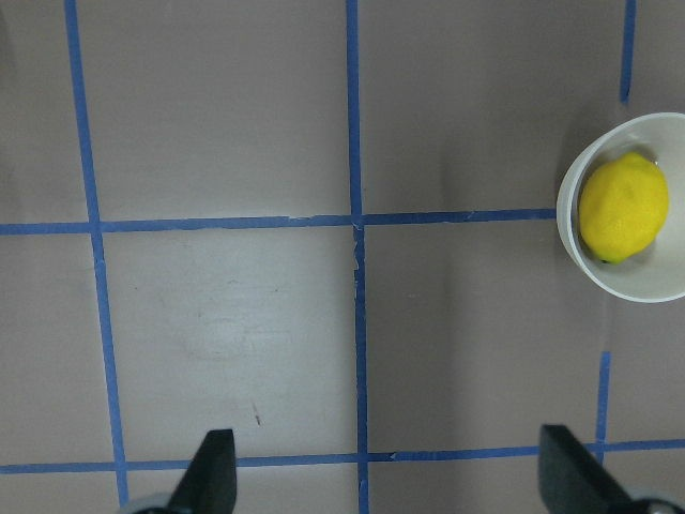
Prompt: Can the camera see the lemon right now?
Response: Yep.

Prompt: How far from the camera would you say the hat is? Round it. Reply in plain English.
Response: I don't see the hat anywhere in the frame.

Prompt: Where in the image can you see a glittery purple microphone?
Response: No glittery purple microphone in view, so I can't say.

Prompt: Is the surface at <401, 263> at less than 29 centimetres from the camera?
Response: Nope.

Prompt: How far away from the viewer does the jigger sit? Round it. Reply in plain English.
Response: No jigger in view, so I can't say.

